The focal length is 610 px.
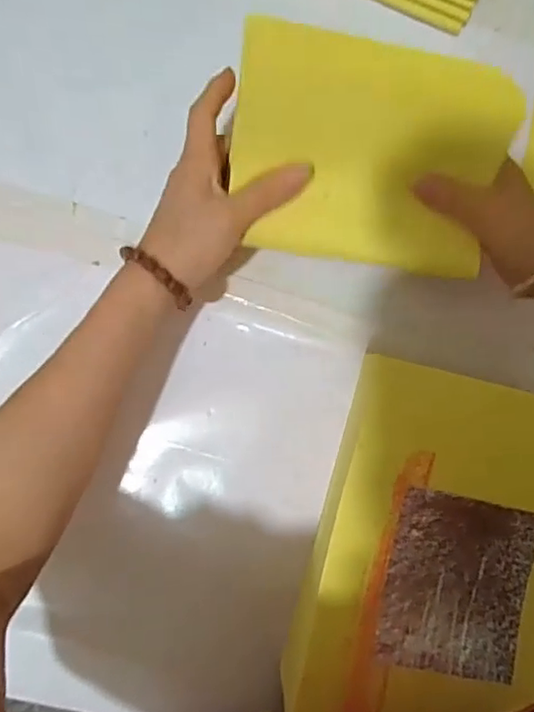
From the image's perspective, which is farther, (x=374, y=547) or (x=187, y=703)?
(x=187, y=703)

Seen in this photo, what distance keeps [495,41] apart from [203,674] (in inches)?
21.09

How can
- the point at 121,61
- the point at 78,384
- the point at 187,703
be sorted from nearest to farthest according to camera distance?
the point at 78,384 < the point at 187,703 < the point at 121,61

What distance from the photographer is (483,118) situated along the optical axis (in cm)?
34.7

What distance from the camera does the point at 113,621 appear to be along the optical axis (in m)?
0.44

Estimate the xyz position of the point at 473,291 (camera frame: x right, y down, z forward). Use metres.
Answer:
(0.163, -0.049, 0.454)

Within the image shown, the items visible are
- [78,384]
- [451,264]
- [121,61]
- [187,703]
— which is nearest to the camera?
[78,384]

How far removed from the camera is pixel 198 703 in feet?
1.43

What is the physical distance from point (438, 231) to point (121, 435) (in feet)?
0.89

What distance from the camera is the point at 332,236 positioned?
0.38 metres

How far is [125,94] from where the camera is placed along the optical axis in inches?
18.72

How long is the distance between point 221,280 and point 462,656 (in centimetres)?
29.7

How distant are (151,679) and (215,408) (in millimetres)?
198

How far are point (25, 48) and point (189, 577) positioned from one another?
1.327 ft

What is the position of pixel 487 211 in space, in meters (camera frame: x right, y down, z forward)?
(0.142, -0.091, 0.373)

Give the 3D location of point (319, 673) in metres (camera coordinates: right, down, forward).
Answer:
(0.032, 0.181, 0.335)

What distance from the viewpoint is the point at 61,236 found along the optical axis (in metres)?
0.46

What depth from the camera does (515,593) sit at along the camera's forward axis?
34.9 centimetres

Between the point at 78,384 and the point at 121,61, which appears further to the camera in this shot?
the point at 121,61

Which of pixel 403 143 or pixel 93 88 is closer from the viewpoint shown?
pixel 403 143

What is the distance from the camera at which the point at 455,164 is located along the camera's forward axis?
14.22 inches

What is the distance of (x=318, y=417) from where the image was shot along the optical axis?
465mm

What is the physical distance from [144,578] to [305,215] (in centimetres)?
28.5
